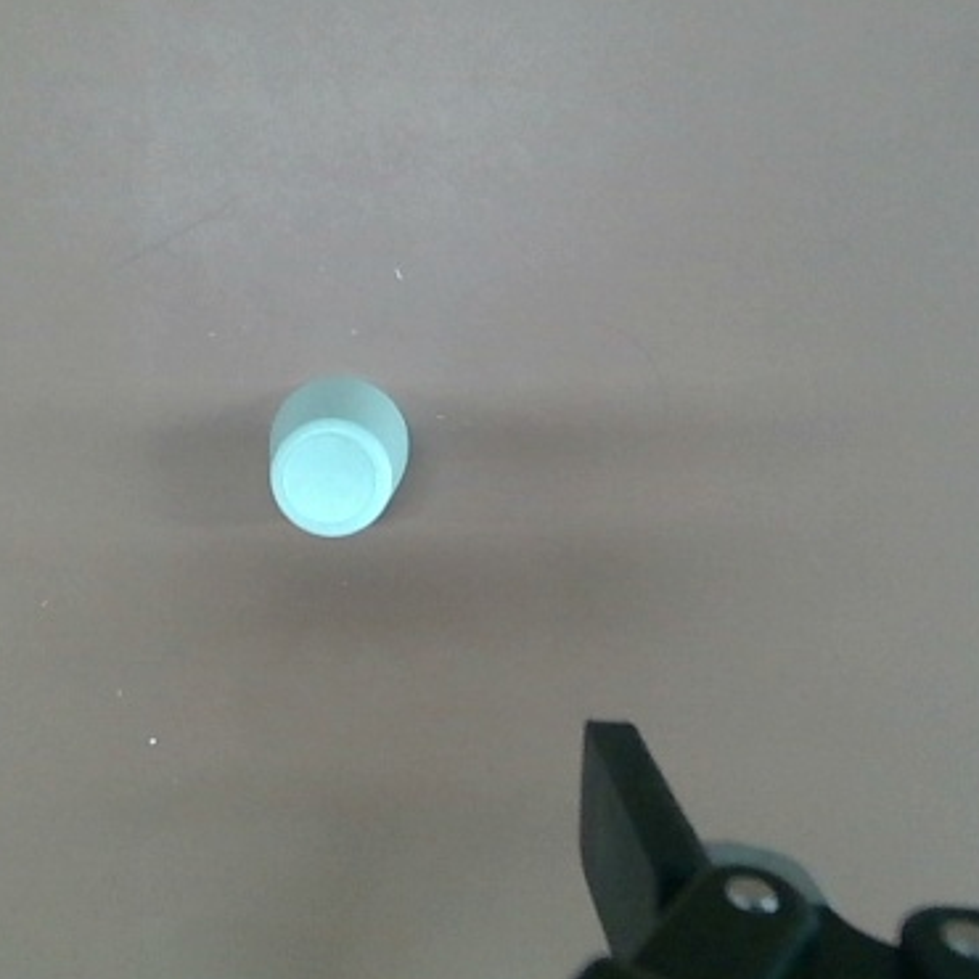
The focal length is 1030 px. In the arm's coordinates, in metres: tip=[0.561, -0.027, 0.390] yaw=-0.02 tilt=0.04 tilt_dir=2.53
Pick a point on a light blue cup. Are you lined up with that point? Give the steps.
Light blue cup: at (337, 435)
Going straight down, the gripper lands at: (352, 439)
Offset right in the image: about -0.007 m
Offset up in the image: about 0.002 m
Image right, in the arm's axes = (cos(yaw), sin(yaw)) = (cos(-0.02), sin(-0.02)) = (1.000, -0.020)
Image up, in the arm's axes = (-sin(yaw), cos(yaw)) = (0.020, 1.000)
Move = offset right * image right + offset up * image up = -0.007 * (1.000, -0.020) + 0.002 * (0.020, 1.000) = (-0.007, 0.002) m
Target = tip + move = (0.561, -0.027) + (-0.007, 0.002) = (0.554, -0.025) m
Length of the move = sqrt((-0.007)^2 + 0.002^2) = 0.007 m
Lined up (within 0.02 m)? 0.007 < 0.02, so yes
